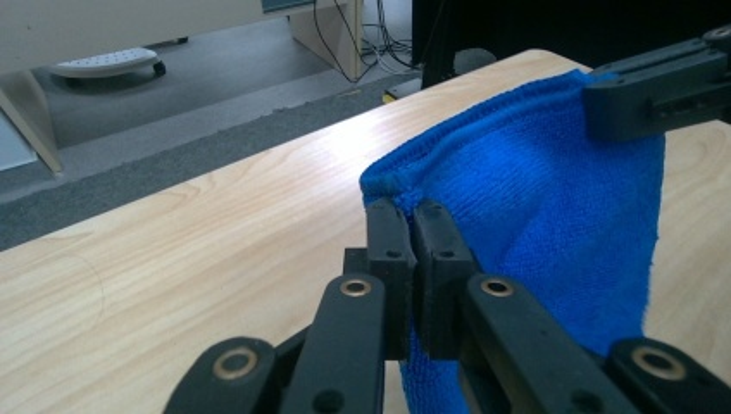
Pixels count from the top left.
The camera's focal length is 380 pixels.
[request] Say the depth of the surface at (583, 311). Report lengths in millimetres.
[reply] Depth: 152mm.
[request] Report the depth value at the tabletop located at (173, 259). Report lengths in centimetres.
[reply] The camera is 26.4cm from the tabletop located at (173, 259).
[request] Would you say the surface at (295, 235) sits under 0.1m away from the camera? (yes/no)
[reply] no
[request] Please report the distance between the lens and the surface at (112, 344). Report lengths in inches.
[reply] It's roughly 8.7in from the lens.
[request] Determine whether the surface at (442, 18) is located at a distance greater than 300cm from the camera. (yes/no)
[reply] no
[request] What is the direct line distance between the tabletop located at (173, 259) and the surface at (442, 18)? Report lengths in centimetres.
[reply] Straight line: 139.6cm.
